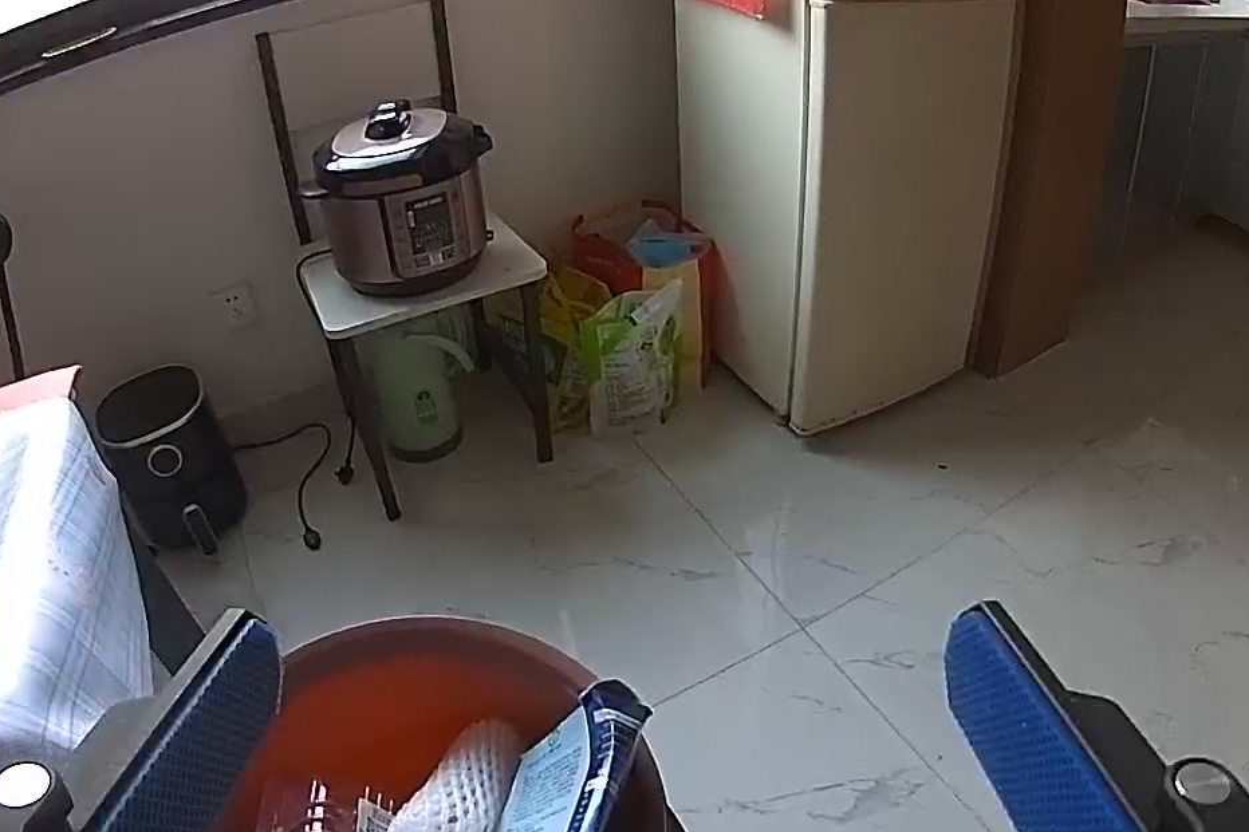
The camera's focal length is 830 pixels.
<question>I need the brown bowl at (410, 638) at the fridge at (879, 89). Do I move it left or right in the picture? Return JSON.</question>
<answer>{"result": "right"}</answer>
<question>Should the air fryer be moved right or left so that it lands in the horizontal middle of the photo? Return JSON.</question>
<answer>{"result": "right"}</answer>
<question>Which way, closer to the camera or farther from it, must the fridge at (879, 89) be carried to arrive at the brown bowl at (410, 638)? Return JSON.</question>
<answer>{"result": "closer"}</answer>
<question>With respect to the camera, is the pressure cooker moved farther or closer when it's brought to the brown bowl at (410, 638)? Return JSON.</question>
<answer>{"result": "closer"}</answer>
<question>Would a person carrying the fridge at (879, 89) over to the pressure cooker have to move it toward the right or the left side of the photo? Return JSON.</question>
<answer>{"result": "left"}</answer>
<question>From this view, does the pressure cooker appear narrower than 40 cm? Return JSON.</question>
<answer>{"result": true}</answer>
